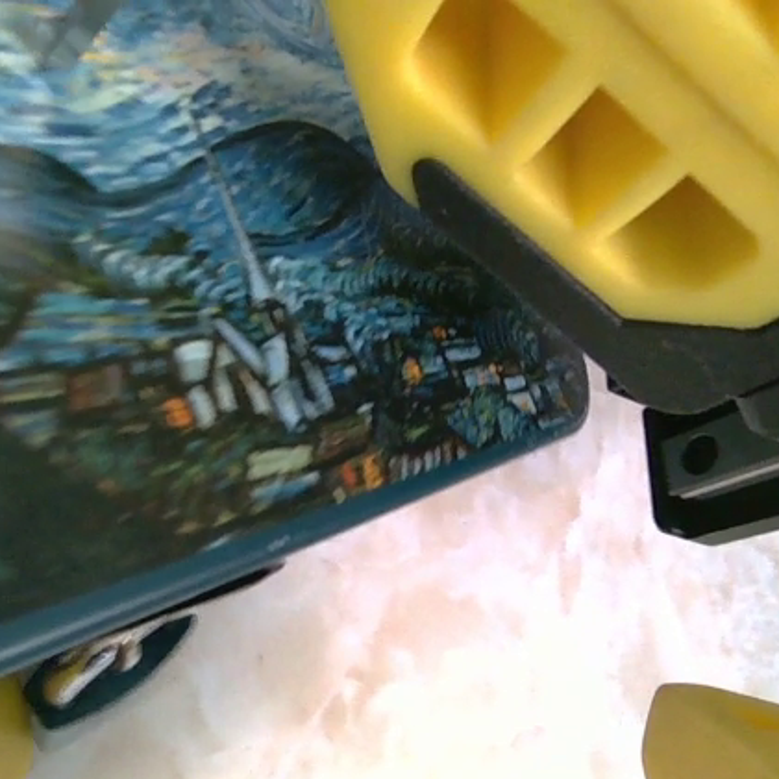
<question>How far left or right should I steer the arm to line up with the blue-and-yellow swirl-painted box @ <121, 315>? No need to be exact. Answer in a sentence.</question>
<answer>The sideways correction needed to align the end effector with the blue-and-yellow swirl-painted box @ <121, 315> is 20 mm to the left.</answer>
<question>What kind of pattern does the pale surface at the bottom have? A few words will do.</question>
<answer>Cloudy, marble-like mottling</answer>
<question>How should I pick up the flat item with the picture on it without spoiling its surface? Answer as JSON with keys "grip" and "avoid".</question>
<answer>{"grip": "hold it gently by its edges", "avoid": "scraping or pressing hard on the printed face"}</answer>
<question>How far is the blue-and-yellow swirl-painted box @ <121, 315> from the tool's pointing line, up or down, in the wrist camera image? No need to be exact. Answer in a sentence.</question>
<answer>In gripper coordinates, the vertical delta from the gripper's pointing axis to the blue-and-yellow swirl-painted box @ <121, 315> is 54 mm up.</answer>
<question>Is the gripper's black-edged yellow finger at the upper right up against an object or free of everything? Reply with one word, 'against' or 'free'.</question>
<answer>against</answer>
